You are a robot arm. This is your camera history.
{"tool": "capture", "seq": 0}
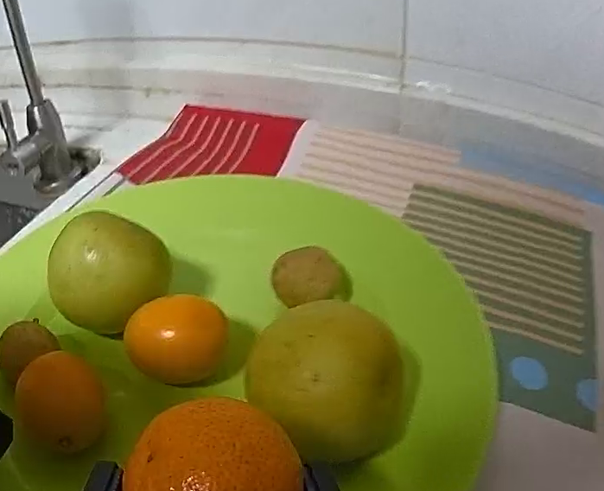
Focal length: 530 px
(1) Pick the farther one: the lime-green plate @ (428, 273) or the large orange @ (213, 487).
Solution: The lime-green plate is more distant.
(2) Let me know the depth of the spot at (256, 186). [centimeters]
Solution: 26.9cm from the camera.
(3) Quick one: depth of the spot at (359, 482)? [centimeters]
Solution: I'd estimate 15.0cm.
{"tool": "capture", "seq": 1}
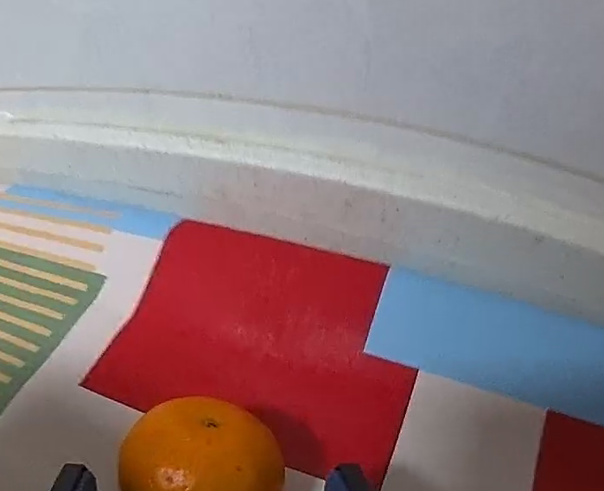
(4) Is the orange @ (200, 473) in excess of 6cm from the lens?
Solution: Yep.
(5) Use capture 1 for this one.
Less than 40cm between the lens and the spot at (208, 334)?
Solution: Yep.
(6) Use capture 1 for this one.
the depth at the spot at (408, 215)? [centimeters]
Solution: Approximately 19.0cm.
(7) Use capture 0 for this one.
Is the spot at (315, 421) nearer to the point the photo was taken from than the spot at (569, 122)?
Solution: Yep.
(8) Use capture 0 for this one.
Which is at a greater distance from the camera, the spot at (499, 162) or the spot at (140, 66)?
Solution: The spot at (140, 66), by depth.
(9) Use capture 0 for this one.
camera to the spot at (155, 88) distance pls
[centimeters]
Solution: 38.0cm or so.
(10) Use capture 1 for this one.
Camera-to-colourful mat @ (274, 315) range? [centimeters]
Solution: I'd say 18.4cm.
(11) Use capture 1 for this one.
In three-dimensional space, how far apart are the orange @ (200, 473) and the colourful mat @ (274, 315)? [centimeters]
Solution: They're about 7.9cm apart.
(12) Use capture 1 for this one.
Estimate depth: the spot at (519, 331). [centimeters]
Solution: Depth: 17.7cm.
